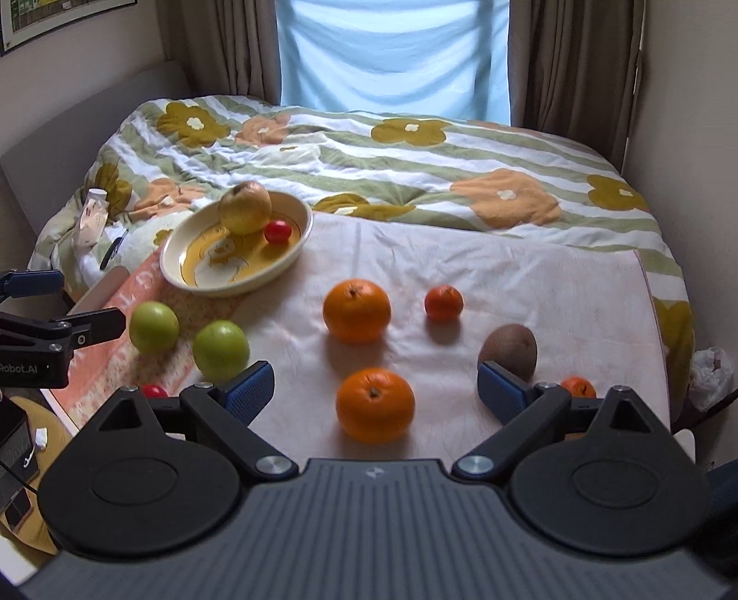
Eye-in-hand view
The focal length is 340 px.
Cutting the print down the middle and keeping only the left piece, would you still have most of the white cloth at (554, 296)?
no
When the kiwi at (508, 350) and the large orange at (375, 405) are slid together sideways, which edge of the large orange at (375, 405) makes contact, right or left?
right
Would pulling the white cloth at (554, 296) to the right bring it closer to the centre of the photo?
no
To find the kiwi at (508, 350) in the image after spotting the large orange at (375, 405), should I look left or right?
right
